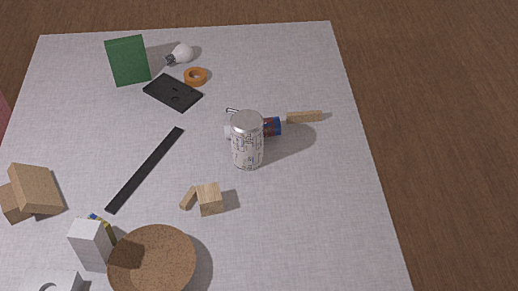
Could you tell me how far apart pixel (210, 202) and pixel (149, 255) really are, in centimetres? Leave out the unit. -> 15
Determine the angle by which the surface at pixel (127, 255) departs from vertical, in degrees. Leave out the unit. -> 49
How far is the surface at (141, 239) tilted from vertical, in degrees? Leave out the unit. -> 48
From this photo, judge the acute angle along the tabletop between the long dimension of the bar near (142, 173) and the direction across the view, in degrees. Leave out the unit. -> 63
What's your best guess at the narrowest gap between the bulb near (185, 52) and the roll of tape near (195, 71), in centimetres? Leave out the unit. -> 3
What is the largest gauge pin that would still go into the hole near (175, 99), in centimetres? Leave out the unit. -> 2
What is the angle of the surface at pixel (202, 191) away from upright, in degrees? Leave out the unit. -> 90
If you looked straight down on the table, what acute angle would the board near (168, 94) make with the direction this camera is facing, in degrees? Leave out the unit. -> 53
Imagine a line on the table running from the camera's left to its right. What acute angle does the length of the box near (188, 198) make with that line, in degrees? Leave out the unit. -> 65
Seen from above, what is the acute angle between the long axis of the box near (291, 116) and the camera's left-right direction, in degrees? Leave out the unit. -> 7
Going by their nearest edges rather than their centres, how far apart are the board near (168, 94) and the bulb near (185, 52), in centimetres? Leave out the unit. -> 2
